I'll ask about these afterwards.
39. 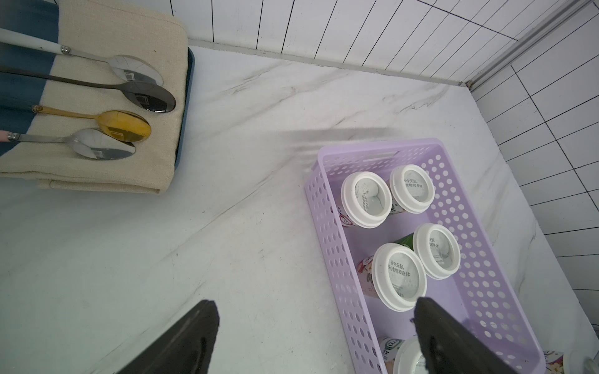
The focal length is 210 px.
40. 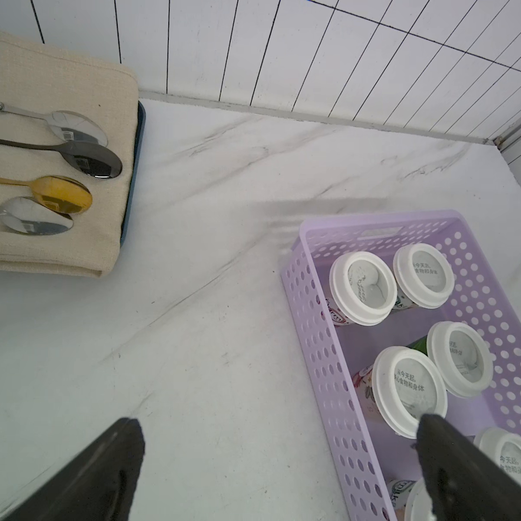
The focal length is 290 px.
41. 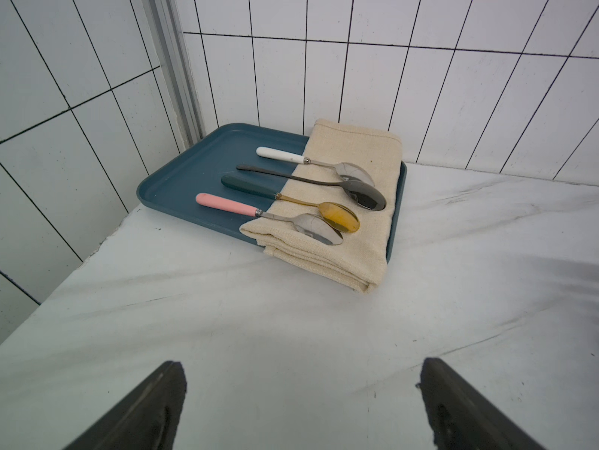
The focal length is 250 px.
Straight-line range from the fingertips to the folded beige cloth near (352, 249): 16 cm.
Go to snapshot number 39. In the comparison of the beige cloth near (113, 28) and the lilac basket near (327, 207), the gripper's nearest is the lilac basket.
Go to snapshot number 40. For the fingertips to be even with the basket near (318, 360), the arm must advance 15 cm.
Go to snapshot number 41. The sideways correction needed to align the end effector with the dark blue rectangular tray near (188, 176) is 14 cm to the left.
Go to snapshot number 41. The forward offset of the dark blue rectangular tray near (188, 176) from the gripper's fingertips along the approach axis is 28 cm.
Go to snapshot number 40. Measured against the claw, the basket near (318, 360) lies right.
